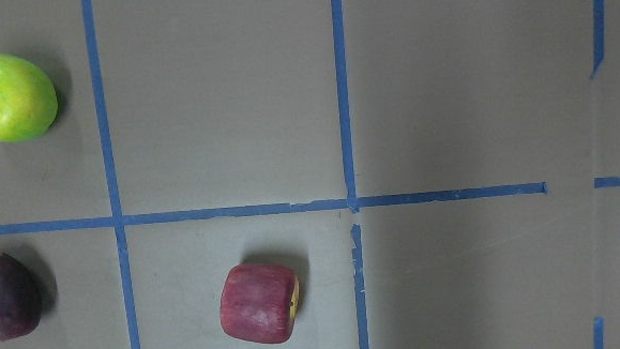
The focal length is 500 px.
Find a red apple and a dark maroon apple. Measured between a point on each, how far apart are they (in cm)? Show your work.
Red apple: at (258, 302), depth ≈ 44.4 cm
Dark maroon apple: at (11, 298), depth ≈ 47.1 cm
Difference in the image plane ≈ 24.0 cm
Depth difference = 47.1 - 44.4 = 2.7 cm
Straight-line distance = sqrt(difference in the image plane^2 + depth difference^2) = sqrt(24.0^2 + 2.7^2) = 24.2 cm
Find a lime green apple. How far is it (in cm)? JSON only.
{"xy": [19, 97], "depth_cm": 43.5}
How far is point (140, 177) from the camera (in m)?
0.500
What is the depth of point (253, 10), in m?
0.473
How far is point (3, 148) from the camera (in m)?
0.501
